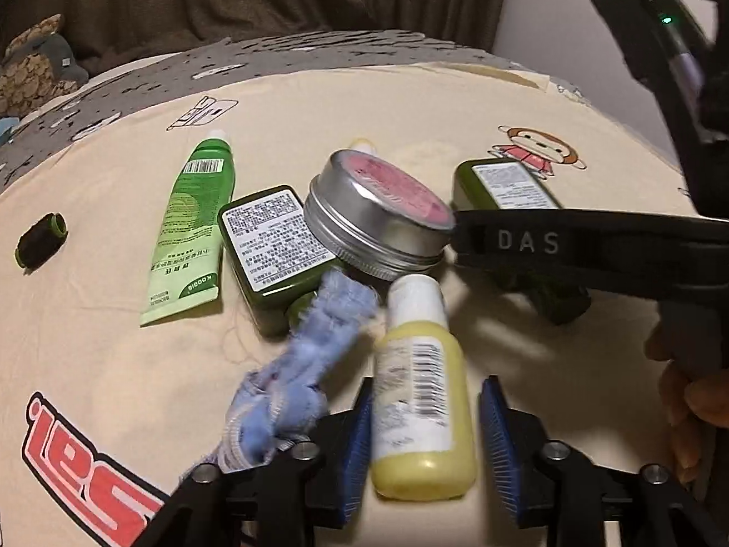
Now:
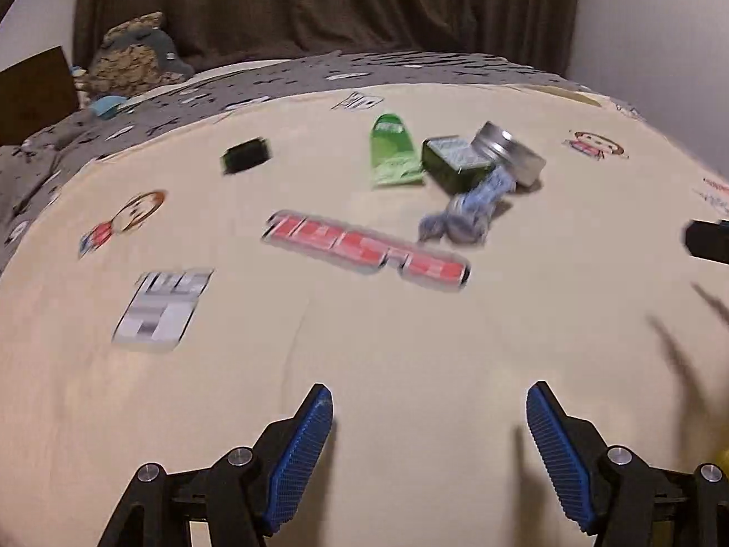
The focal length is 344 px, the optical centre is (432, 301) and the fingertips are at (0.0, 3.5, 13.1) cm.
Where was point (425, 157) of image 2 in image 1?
[222, 240]
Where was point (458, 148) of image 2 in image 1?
[275, 223]
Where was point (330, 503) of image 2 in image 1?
out of view
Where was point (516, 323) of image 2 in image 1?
out of view
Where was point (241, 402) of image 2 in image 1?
out of view
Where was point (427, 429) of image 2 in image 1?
out of view
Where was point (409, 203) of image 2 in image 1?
[183, 375]
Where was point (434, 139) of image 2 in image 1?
[240, 203]
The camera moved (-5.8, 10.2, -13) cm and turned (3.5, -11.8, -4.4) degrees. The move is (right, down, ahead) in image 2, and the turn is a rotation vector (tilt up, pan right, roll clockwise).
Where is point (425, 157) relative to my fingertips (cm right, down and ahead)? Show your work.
In image 1: (222, 240)
Lens distortion: too large to triangulate
Depth by eye ≈ 28.2 cm
Right of the camera ≈ -0.6 cm
Down from the camera ≈ -12.6 cm
From the fingertips = (right, down, depth) − fingertips = (-0.6, -12.6, 28.2) − (0.0, 3.5, 13.1) = (-0.6, -16.1, 15.1) cm
Is that point where the fingertips would close? no
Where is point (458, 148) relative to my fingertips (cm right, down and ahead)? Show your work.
In image 1: (275, 223)
Lens distortion: too large to triangulate
Depth by eye ≈ 27.2 cm
Right of the camera ≈ 2.2 cm
Down from the camera ≈ -13.0 cm
From the fingertips = (right, down, depth) − fingertips = (2.2, -13.0, 27.2) − (0.0, 3.5, 13.1) = (2.2, -16.5, 14.1) cm
Is that point where the fingertips would close? no
